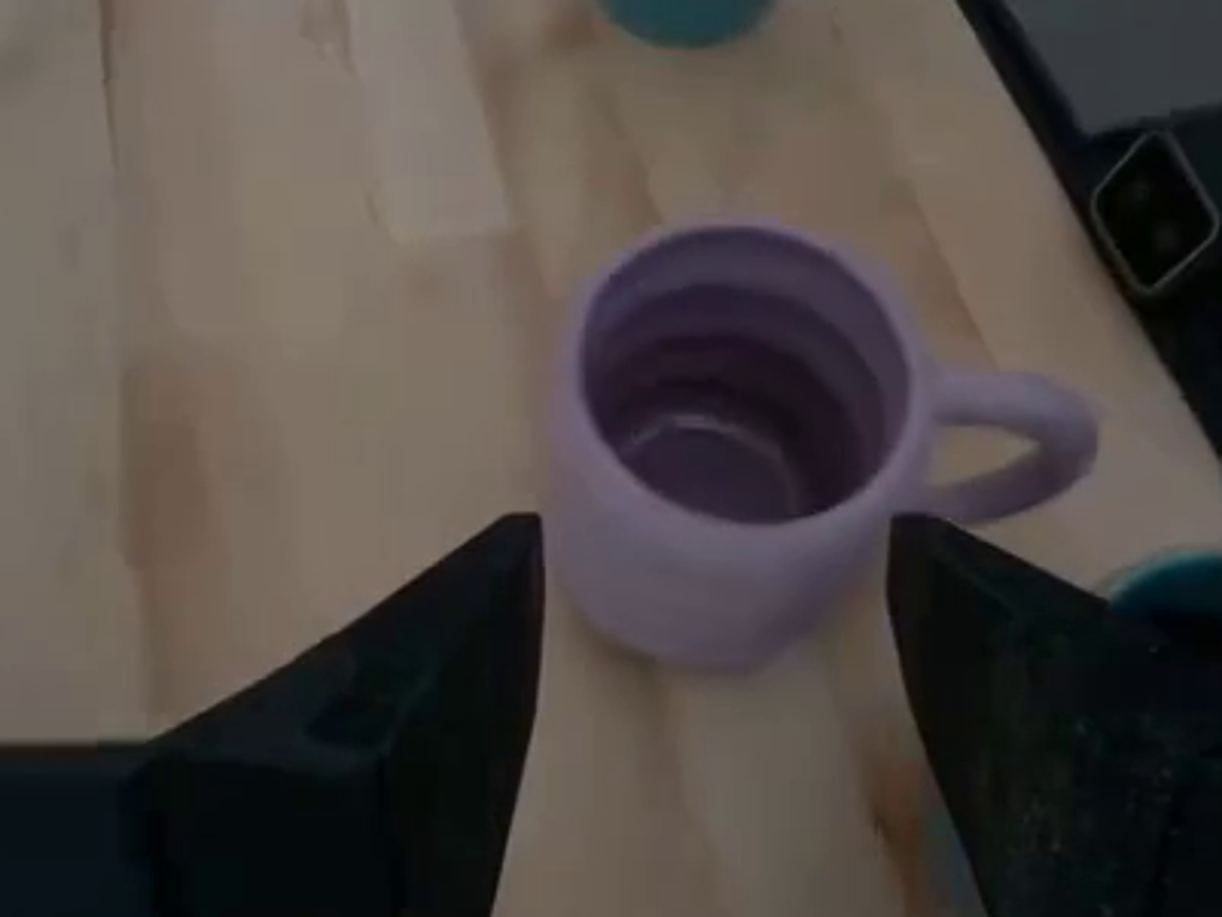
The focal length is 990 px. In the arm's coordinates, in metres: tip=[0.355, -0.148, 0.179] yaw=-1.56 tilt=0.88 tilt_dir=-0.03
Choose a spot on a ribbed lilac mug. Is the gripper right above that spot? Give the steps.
Ribbed lilac mug: pixel (745, 458)
Where the gripper would land: (652, 807)
Offset right in the picture ~ 0.026 m
Offset up in the picture ~ 0.093 m
Picture right, in the arm's axes = (cos(yaw), sin(yaw)) = (cos(-1.56), sin(-1.56)) = (0.011, -1.000)
Picture up, in the arm's axes = (-sin(yaw), cos(yaw)) = (1.000, 0.011)
Move = offset right * picture right + offset up * picture up = 0.026 * (0.011, -1.000) + 0.093 * (1.000, 0.011) = (0.093, -0.025) m
Goal = tip + move = (0.355, -0.148) + (0.093, -0.025) = (0.448, -0.173) m
Distance to move = sqrt(0.093**2 + (-0.025)**2) = 0.096 m
Lined up (within 0.02 m)? 0.096 >= 0.02, so no
